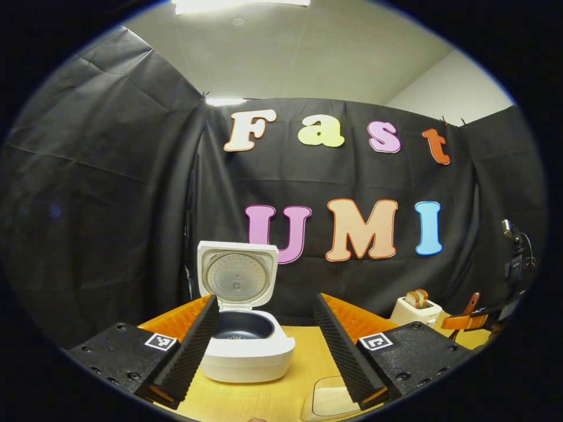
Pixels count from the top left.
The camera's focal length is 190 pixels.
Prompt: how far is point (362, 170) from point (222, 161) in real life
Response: 69.0 centimeters

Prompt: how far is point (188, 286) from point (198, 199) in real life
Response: 48.7 centimeters

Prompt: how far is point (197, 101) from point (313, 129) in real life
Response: 72.3 centimeters

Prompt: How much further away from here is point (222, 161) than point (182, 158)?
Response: 13.0 centimeters

